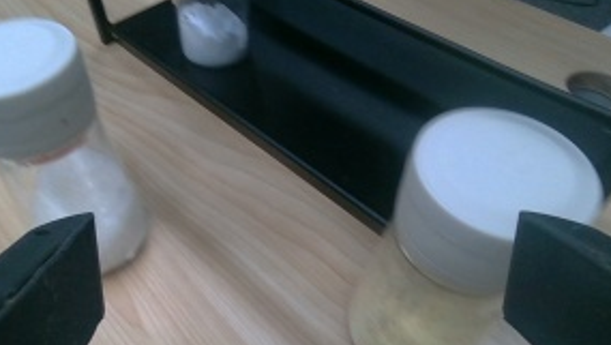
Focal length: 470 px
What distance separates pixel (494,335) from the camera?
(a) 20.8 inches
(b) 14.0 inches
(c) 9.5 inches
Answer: c
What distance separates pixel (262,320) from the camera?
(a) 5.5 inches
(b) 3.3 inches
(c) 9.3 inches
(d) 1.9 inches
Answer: c
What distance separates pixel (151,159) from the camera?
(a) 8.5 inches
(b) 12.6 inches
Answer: b
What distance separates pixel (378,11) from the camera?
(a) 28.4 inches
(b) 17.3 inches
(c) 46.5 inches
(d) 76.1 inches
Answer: b
